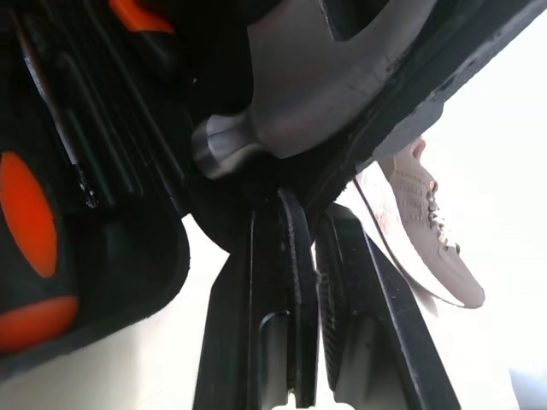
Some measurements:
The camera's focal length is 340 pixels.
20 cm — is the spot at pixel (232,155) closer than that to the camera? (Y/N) Y
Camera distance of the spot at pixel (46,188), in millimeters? roughly 100 mm
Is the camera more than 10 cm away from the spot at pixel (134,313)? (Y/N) N
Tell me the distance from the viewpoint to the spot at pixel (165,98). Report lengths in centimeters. roughly 11.8 cm
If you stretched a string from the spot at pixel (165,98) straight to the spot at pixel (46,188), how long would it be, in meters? roughly 0.048 m
